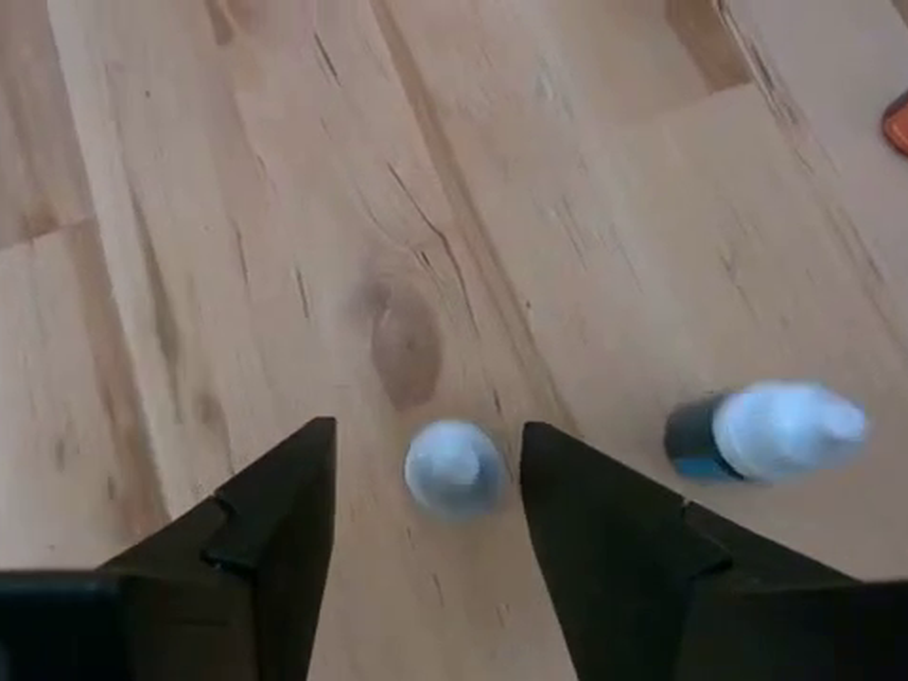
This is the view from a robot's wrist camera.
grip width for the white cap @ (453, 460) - 16 millimetres
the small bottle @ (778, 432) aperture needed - 17 millimetres
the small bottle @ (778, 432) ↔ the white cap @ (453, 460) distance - 54 millimetres
